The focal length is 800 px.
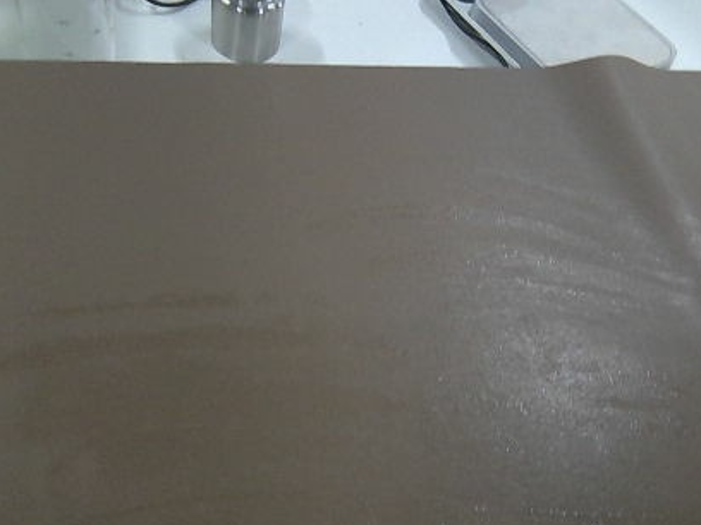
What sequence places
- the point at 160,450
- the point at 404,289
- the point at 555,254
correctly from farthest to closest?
the point at 555,254, the point at 404,289, the point at 160,450

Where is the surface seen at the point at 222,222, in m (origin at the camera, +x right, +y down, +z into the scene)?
(-0.068, -0.021, 0.429)

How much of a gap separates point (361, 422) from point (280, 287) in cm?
8.4

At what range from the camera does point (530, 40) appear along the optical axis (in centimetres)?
68.5

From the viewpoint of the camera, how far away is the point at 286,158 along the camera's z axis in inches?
18.28

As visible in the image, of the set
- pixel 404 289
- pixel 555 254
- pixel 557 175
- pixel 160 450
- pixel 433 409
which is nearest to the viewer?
pixel 160 450

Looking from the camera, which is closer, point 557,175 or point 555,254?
point 555,254

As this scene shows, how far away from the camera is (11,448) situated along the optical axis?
34.1 centimetres

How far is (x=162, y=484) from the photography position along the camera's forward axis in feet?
1.123

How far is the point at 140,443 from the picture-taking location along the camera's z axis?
0.351 m

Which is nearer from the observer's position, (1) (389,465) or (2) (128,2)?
(1) (389,465)

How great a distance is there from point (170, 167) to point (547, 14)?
0.417 meters

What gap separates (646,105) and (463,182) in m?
0.166

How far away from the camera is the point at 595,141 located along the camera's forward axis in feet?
1.694

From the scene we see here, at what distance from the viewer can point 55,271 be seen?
1.296 ft

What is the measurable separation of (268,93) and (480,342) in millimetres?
203

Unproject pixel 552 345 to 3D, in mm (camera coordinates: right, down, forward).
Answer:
(107, 44, 417)

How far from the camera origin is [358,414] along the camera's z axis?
0.376 m

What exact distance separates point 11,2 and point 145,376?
322 millimetres

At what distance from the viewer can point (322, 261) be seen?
0.425 meters

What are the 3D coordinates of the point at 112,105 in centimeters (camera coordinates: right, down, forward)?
(-13.6, -9.0, 46.5)

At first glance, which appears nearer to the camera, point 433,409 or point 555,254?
point 433,409

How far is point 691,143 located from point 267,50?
0.336 m
